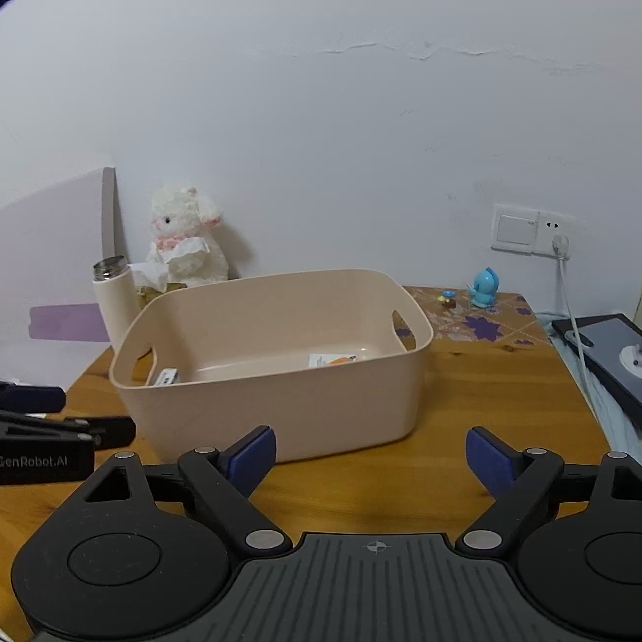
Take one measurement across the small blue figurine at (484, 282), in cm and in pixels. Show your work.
Physical size ≈ 7.2 cm
Edge pixels: (478, 306), (488, 267)
Size in pixels = √((488 − 478)² + (306 − 267)²) = 40 px
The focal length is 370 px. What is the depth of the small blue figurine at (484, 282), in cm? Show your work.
Depth = focal length × physical size ÷ size in pixels = 370 × 7.2 ÷ 40 = 66.6 cm
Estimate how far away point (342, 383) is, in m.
0.29
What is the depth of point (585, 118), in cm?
51.0
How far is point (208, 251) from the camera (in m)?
0.59
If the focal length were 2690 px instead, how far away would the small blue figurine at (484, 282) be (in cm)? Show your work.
Depth = focal length × physical size ÷ size in pixels = 2690 × 7.2 ÷ 40 = 484.2 cm
